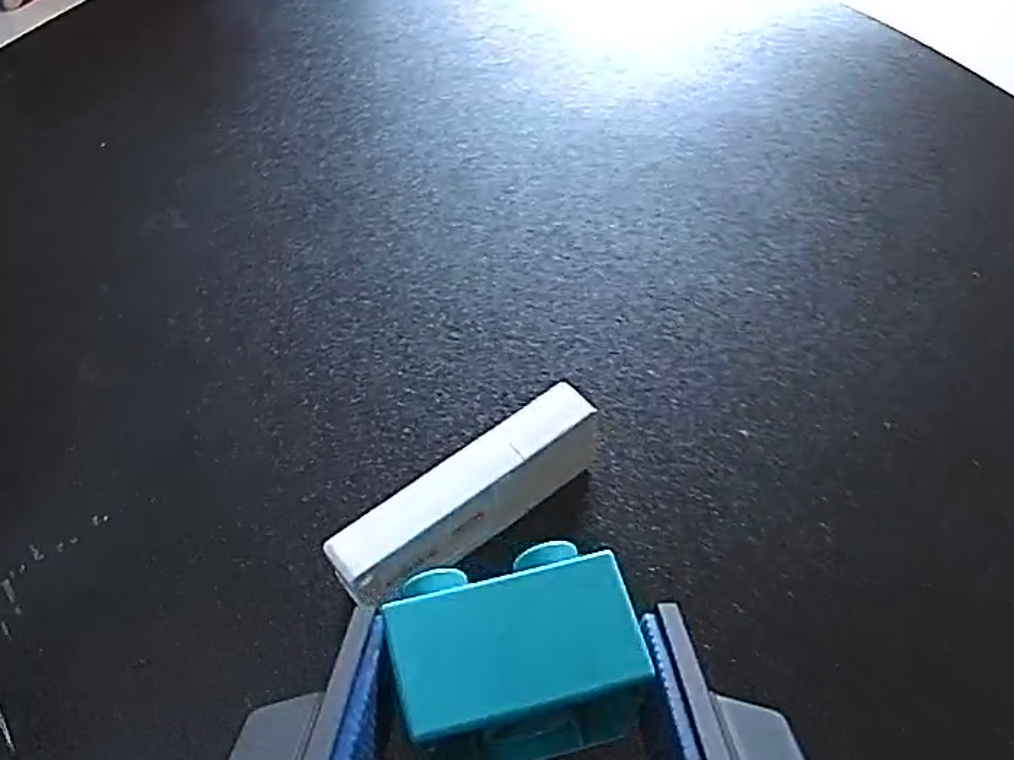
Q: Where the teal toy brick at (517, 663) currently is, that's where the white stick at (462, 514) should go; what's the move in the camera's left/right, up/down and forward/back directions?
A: right 1 centimetre / down 1 centimetre / back 5 centimetres
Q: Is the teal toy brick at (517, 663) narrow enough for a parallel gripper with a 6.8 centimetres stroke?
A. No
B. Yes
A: B. Yes
